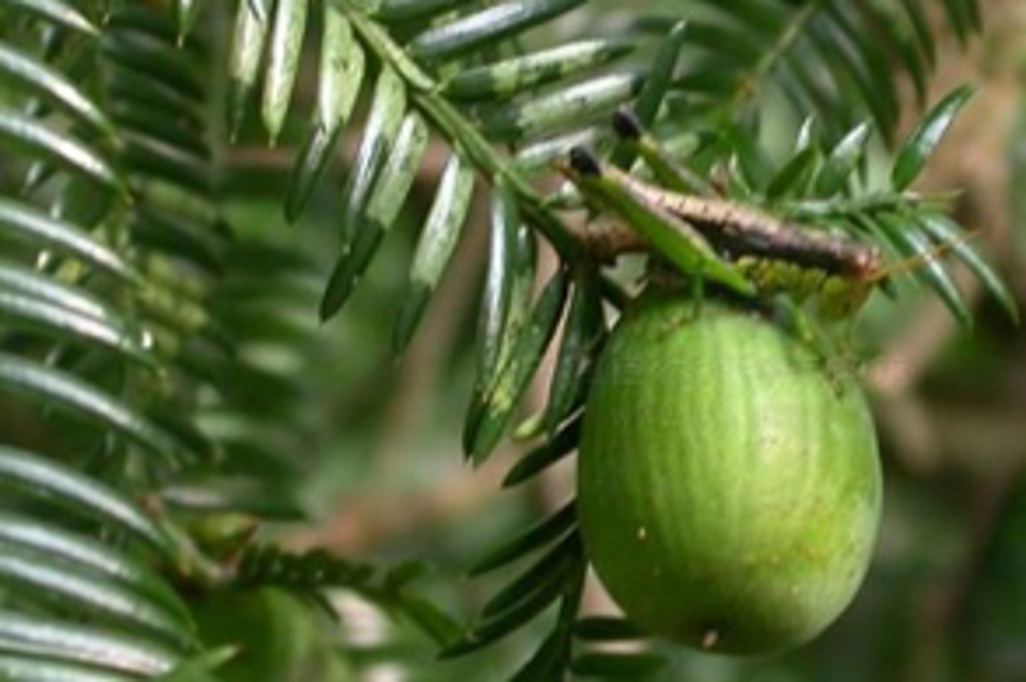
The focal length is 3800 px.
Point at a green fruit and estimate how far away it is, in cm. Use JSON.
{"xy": [726, 477], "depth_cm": 31.9}
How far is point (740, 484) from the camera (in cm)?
31.9
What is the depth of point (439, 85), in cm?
34.2
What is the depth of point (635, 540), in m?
0.320
